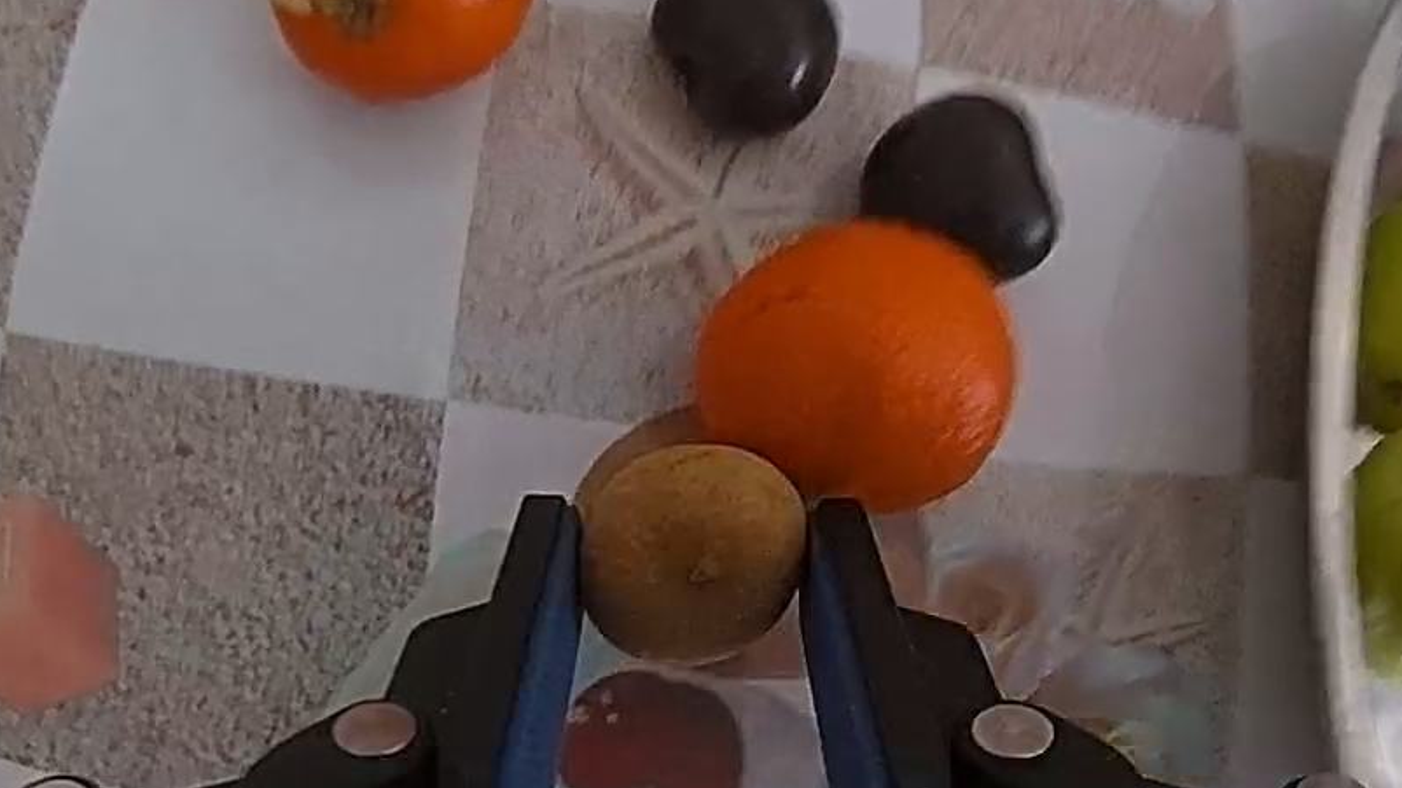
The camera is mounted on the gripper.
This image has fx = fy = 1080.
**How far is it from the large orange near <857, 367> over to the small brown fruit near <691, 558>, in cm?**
2.9 cm

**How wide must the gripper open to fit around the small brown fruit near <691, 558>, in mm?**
28 mm

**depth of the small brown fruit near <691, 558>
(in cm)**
11.4 cm

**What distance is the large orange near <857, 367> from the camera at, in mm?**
121 mm

